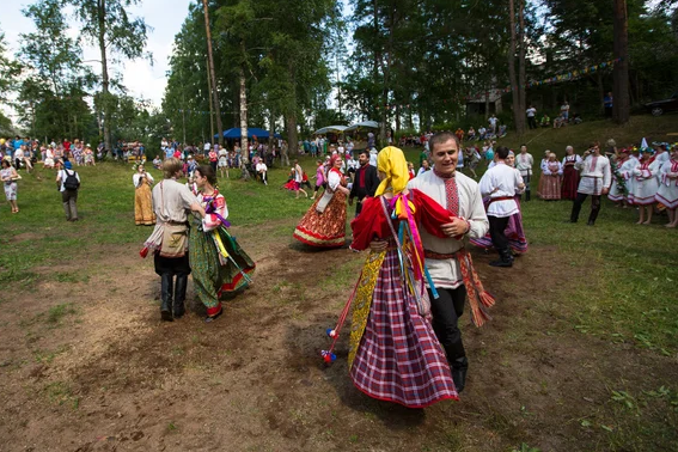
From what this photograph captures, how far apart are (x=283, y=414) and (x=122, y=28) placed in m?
24.2

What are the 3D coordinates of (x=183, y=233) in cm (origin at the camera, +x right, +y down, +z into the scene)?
(-179, 9, 483)

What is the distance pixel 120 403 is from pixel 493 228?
5.33 metres

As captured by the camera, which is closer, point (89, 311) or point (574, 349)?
point (574, 349)

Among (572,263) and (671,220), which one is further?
(671,220)

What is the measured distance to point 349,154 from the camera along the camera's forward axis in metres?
23.8

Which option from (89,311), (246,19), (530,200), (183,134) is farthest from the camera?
(183,134)

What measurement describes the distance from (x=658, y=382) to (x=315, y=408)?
2717mm

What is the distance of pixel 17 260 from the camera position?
26.3 feet

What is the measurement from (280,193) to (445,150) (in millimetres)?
15672

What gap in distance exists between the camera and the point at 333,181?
24.6ft

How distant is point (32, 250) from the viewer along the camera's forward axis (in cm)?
885

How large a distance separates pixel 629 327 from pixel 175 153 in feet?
86.4

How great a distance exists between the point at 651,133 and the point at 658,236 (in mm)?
11729

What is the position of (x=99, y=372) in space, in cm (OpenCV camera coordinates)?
(-220, 134, 385)

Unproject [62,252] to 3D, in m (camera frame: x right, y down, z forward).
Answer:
(-5.70, 0.55, 8.61)

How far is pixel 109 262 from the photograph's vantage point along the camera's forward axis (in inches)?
306

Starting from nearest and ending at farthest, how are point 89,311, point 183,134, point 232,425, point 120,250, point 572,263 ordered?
point 232,425, point 89,311, point 572,263, point 120,250, point 183,134

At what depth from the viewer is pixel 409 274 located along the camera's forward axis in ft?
9.82

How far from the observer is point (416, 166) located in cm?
2319

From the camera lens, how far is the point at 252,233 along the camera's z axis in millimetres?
10004

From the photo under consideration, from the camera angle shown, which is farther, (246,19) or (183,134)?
(183,134)

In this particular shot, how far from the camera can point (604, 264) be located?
6.43 metres
